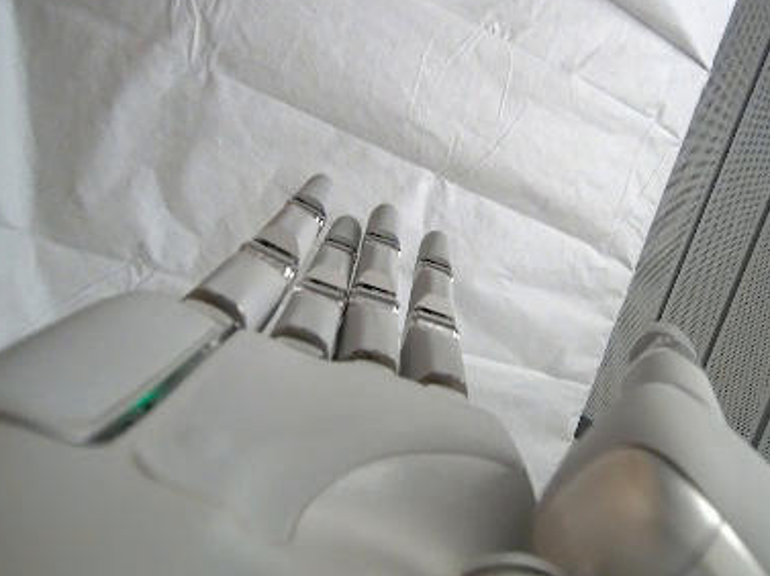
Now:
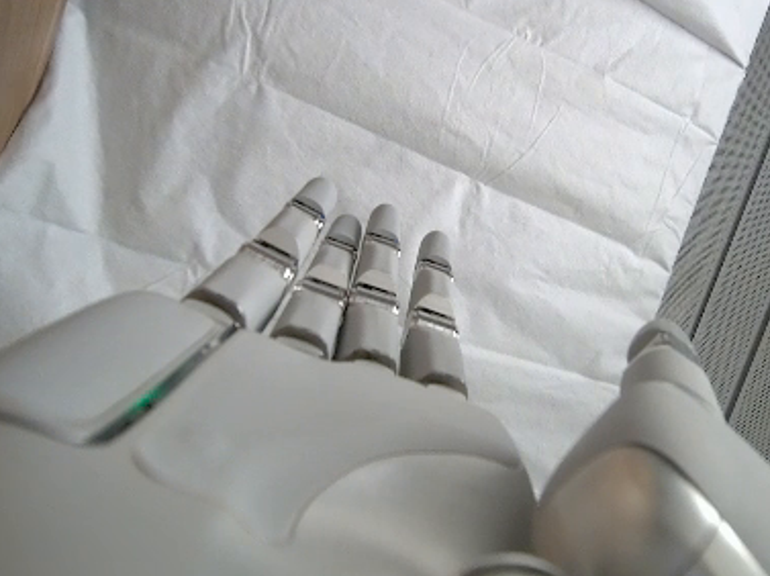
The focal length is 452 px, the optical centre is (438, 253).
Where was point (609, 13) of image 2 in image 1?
[577, 9]
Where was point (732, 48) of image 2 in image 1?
[696, 49]
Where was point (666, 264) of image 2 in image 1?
[630, 263]
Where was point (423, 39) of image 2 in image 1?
[387, 30]
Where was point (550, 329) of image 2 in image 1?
[514, 328]
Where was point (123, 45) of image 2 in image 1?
[56, 25]
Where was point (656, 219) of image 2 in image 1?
[621, 218]
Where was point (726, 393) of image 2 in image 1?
hidden
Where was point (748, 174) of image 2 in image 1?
[710, 172]
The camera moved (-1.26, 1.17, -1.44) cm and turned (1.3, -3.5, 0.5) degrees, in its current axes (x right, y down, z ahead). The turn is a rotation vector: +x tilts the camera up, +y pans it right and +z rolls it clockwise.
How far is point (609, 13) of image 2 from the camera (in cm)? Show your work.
Match in image 1: (577, 9)
Lens distortion: small, but non-square pixels can throw off triangulation
Depth ≈ 65.3 cm
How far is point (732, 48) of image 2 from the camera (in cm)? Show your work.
Match in image 1: (696, 49)
Lens distortion: small, but non-square pixels can throw off triangulation
Depth ≈ 70.7 cm
